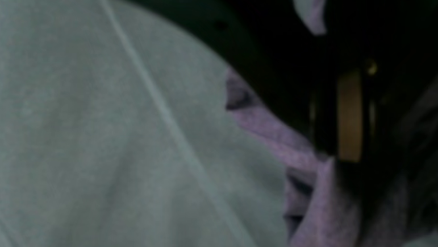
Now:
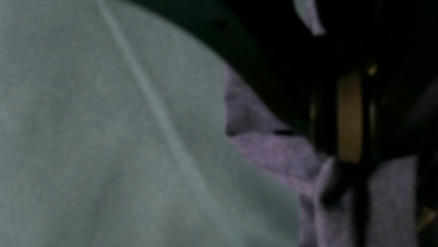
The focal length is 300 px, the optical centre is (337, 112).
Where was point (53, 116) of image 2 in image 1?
[72, 113]
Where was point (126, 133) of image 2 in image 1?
[136, 127]
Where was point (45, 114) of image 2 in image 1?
[64, 111]
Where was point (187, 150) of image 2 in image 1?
[188, 142]
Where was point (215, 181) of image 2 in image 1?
[212, 168]
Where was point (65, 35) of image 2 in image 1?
[81, 44]
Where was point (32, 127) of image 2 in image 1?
[53, 122]
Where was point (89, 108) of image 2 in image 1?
[103, 106]
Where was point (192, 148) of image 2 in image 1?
[193, 140]
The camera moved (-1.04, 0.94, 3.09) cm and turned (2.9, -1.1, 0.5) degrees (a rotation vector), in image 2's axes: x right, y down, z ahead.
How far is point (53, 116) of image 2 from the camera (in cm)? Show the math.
Match in image 1: (72, 113)
Lens distortion: too large to triangulate
Depth ≈ 16.1 cm
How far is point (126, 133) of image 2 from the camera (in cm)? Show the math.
Match in image 1: (136, 127)
Lens distortion: too large to triangulate
Depth ≈ 16.6 cm
